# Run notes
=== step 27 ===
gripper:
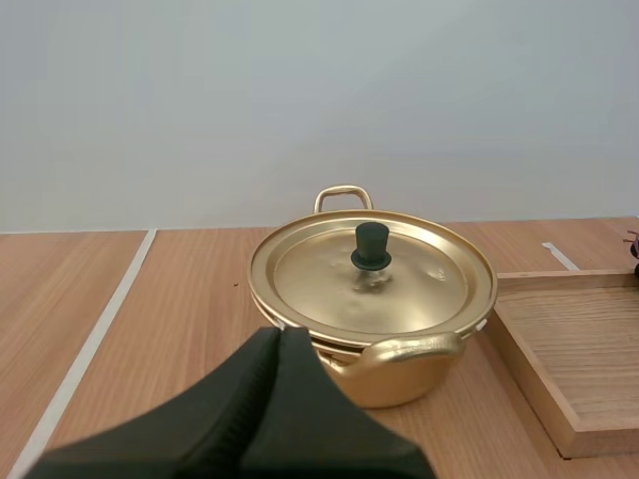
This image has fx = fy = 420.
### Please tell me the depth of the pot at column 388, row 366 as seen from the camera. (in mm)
The camera is 198 mm from the pot at column 388, row 366.

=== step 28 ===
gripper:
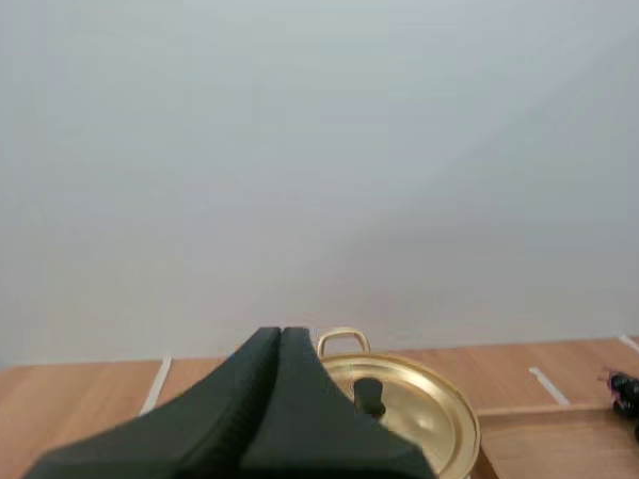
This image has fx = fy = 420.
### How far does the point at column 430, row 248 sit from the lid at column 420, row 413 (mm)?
They're about 221 mm apart.

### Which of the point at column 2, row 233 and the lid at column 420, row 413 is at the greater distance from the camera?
The point at column 2, row 233 is deeper.

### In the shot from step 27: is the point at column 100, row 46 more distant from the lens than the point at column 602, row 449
Yes.

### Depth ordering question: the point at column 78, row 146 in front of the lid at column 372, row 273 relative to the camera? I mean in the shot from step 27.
No.

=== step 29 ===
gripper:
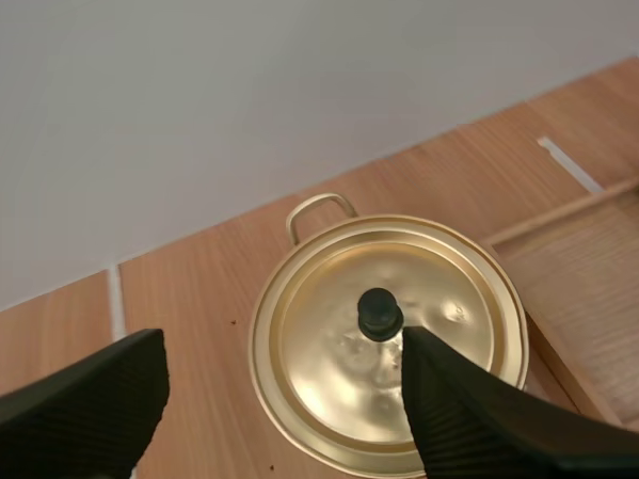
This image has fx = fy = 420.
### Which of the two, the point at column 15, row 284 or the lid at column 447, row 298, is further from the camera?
The point at column 15, row 284 is farther.

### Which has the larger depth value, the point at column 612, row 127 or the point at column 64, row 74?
The more distant is the point at column 612, row 127.

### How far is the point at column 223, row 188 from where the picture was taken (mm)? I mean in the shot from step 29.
Approximately 400 mm.

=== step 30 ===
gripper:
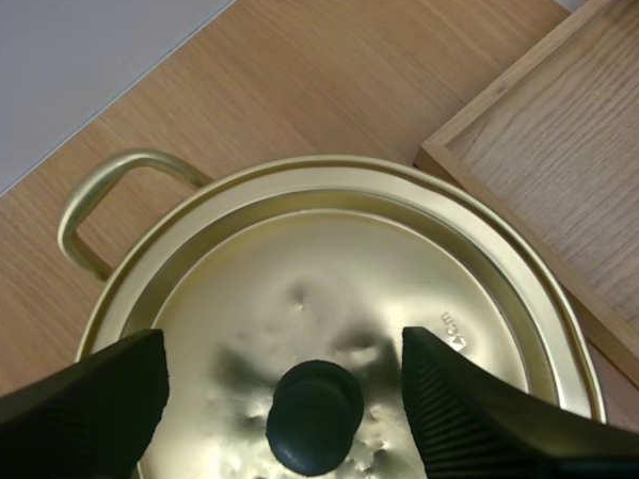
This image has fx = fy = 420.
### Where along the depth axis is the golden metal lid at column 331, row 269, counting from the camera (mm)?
Roughly 142 mm.

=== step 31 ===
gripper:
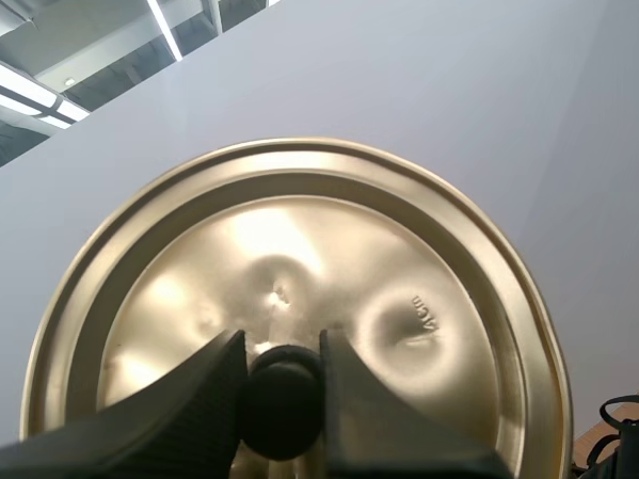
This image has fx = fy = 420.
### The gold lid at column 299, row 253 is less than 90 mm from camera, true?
No.

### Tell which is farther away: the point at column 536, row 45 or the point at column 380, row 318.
The point at column 536, row 45, it's more distant.

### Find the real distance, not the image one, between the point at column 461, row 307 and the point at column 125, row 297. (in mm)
roughly 117 mm

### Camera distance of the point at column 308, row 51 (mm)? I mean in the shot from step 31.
Estimated at 523 mm.

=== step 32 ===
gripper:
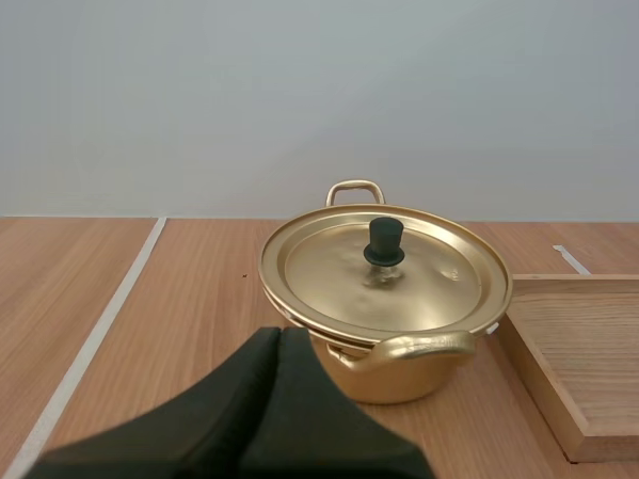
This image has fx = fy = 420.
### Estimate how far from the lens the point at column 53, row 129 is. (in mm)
Close to 431 mm.

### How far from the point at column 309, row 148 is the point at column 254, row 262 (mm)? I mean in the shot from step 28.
Straight line: 148 mm.

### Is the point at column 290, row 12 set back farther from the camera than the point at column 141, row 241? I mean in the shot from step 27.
No.

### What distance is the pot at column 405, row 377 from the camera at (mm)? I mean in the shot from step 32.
Maybe 239 mm.

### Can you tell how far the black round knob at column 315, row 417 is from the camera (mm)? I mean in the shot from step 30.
The black round knob at column 315, row 417 sits about 105 mm away.

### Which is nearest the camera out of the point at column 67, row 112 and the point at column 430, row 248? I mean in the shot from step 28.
That would be the point at column 67, row 112.

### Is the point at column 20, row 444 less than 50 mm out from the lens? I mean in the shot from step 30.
No.

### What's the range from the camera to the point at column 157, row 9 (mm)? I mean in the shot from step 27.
Depth: 375 mm.

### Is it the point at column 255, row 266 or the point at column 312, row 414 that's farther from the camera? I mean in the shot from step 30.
The point at column 255, row 266, I'd say.

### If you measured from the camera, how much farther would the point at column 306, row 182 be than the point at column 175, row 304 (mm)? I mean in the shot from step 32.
About 118 mm.

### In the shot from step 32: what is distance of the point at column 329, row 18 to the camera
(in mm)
386 mm from the camera.

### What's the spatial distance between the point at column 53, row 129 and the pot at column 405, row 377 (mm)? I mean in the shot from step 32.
Around 425 mm, point to point.

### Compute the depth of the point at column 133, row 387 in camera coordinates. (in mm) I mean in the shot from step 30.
It's 100 mm away.

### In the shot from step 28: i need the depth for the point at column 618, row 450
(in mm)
I'd say 366 mm.

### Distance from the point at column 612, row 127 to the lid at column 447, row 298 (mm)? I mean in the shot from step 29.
Somewhere around 290 mm.

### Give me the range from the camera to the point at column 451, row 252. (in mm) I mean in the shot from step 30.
Roughly 140 mm from the viewpoint.

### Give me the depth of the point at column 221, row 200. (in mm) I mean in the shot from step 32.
It's roughly 481 mm from the lens.

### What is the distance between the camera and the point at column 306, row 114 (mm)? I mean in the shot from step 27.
Estimated at 433 mm.

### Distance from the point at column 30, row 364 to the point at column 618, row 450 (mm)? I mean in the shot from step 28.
Roughly 648 mm in a straight line.

